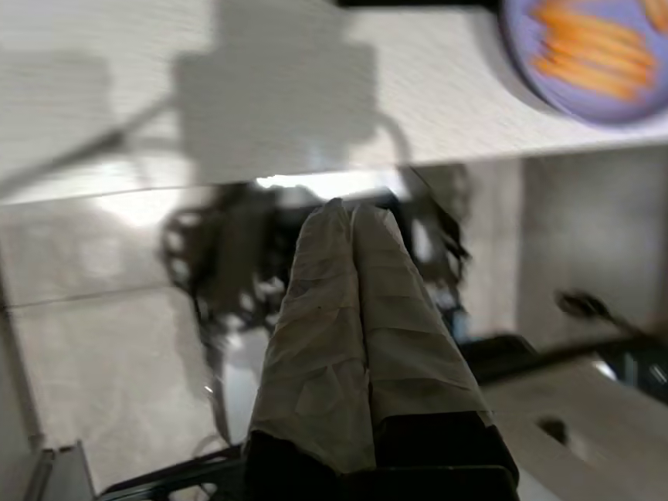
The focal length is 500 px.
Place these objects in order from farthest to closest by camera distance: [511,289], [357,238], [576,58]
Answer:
[511,289] > [576,58] > [357,238]

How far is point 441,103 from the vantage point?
0.352m

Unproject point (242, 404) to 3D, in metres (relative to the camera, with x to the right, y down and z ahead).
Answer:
(-0.184, 0.309, 0.992)

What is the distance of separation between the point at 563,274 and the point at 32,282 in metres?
1.349

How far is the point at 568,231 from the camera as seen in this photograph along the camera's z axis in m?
1.406

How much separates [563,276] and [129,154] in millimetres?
1375

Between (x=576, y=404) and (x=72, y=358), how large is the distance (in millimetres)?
1079

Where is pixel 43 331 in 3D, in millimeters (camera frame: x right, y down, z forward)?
(-660, 185, 1094)

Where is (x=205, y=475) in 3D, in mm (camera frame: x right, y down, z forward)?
(-107, 187, 409)

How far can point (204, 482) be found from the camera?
0.410 m

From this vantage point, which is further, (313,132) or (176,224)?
(176,224)

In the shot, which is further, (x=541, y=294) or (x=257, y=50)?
(x=541, y=294)

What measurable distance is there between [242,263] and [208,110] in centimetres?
63.0

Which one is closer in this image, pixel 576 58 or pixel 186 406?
pixel 576 58

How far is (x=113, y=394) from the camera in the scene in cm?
119.8

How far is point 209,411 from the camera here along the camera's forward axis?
129.3 centimetres

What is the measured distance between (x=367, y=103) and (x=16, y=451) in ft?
3.604

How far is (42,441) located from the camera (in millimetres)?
1166

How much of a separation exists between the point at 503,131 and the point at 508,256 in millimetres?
1067

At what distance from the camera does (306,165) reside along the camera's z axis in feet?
1.090

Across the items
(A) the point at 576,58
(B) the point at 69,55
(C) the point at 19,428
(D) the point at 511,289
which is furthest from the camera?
(D) the point at 511,289

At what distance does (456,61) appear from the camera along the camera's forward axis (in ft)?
1.141

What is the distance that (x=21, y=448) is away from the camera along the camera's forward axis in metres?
1.036
